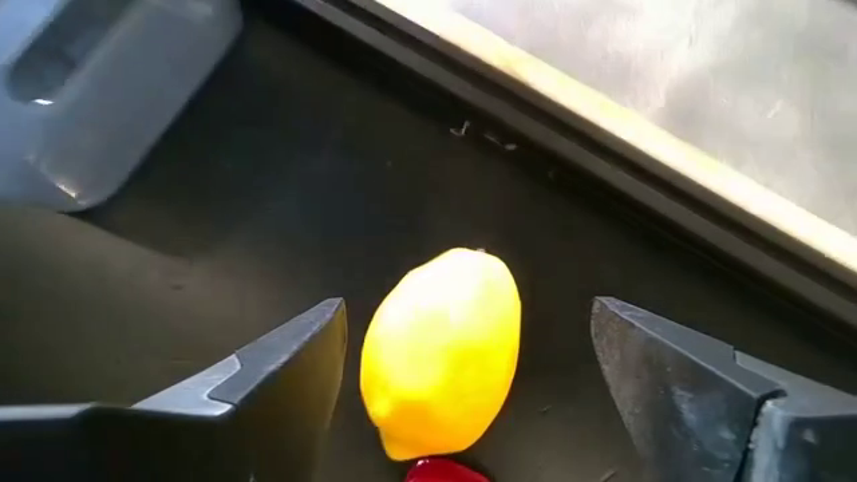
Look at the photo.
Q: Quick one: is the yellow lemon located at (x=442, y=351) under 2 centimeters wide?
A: No.
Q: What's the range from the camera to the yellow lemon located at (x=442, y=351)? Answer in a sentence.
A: The camera is separated from the yellow lemon located at (x=442, y=351) by 12.1 centimeters.
